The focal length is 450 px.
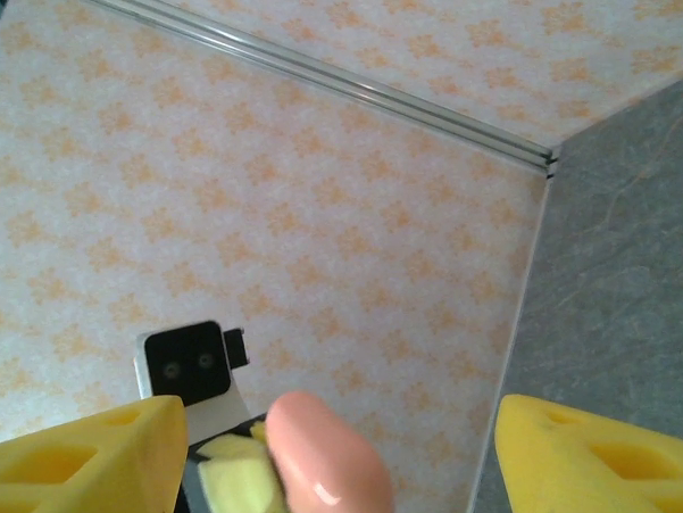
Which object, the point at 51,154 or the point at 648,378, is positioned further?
the point at 51,154

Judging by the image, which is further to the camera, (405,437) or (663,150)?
(405,437)

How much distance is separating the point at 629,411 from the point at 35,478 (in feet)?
1.72

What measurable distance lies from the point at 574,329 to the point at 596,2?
38.0 cm

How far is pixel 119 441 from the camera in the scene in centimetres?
7.1

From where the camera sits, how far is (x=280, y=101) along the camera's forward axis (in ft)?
2.49

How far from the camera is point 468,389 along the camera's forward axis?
769 mm

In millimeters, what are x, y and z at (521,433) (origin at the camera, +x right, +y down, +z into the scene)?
(33, 33, 82)

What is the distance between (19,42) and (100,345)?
49.8cm

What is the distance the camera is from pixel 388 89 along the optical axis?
764 millimetres

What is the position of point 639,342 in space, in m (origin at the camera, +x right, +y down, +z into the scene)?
(0.313, 0.091, 0.465)

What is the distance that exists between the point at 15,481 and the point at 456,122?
0.81 meters

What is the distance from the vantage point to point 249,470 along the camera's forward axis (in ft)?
0.51

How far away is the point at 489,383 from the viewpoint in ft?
2.54

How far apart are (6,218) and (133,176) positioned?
0.641 feet

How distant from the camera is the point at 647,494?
0.190 ft

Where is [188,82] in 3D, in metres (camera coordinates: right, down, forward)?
(-0.257, -0.291, 0.735)

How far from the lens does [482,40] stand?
1.921 ft

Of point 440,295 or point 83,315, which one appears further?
point 440,295

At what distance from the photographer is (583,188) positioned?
0.64m

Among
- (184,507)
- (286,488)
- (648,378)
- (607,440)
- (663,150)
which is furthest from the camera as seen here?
(663,150)

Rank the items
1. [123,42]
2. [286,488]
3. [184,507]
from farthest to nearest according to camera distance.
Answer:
1. [123,42]
2. [184,507]
3. [286,488]

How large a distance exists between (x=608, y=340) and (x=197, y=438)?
1.535ft
